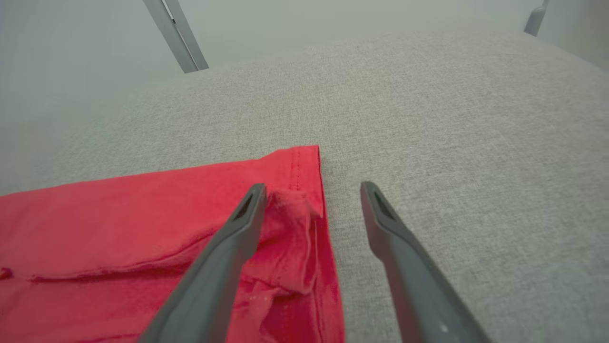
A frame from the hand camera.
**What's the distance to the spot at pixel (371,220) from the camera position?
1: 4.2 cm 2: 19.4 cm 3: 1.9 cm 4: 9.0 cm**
4: 9.0 cm

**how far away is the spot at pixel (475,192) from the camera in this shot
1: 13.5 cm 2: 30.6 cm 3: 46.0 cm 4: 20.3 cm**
1: 13.5 cm

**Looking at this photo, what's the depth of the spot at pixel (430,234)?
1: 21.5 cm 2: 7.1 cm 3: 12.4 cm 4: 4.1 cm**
3: 12.4 cm

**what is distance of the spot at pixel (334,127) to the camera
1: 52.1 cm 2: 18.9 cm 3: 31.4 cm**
2: 18.9 cm

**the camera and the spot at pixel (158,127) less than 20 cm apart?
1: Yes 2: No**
2: No

